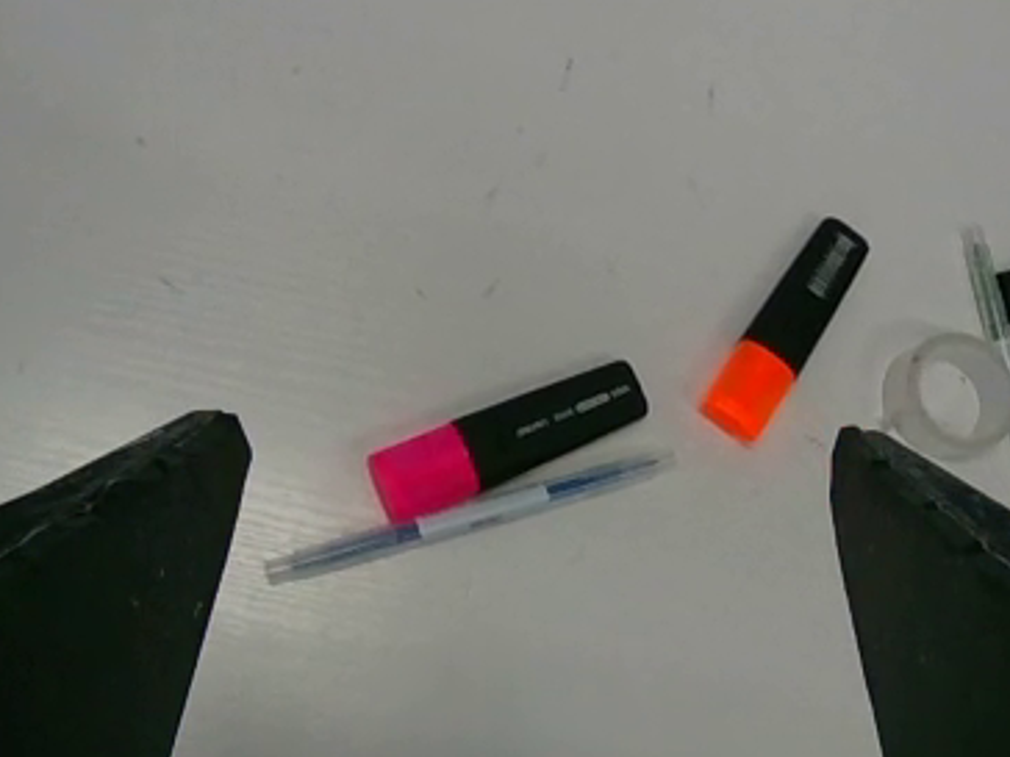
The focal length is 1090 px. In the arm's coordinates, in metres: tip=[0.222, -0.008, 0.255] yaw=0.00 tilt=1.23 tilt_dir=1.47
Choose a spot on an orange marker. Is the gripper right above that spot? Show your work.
Orange marker: pixel (756, 381)
Spot straight below the gripper: (366, 597)
Gap right in the picture: about 0.140 m
Gap up in the picture: about 0.085 m
Picture right, in the arm's axes = (cos(yaw), sin(yaw)) = (cos(0.00), sin(0.00)) = (1.000, 0.000)
Picture up, in the arm's axes = (-sin(yaw), cos(yaw)) = (0.000, 1.000)
Move = gap right * picture right + gap up * picture up = 0.140 * (1.000, 0.000) + 0.085 * (0.000, 1.000) = (0.140, 0.085) m
Target = tip + move = (0.222, -0.008) + (0.140, 0.085) = (0.362, 0.077) m
Length of the move = sqrt(0.140^2 + 0.085^2) = 0.164 m
Lined up (within 0.02 m)? 0.164 >= 0.02, so no
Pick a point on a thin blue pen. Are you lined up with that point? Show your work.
Thin blue pen: pixel (528, 500)
Spot straight below the gripper: (366, 597)
Gap right in the picture: about 0.055 m
Gap up in the picture: about 0.036 m
Picture right, in the arm's axes = (cos(yaw), sin(yaw)) = (cos(0.00), sin(0.00)) = (1.000, 0.000)
Picture up, in the arm's axes = (-sin(yaw), cos(yaw)) = (0.000, 1.000)
Move = gap right * picture right + gap up * picture up = 0.055 * (1.000, 0.000) + 0.036 * (0.000, 1.000) = (0.055, 0.036) m
Target = tip + move = (0.222, -0.008) + (0.055, 0.036) = (0.277, 0.028) m
Length of the move = sqrt(0.055^2 + 0.036^2) = 0.066 m
Lined up (within 0.02 m)? 0.066 >= 0.02, so no
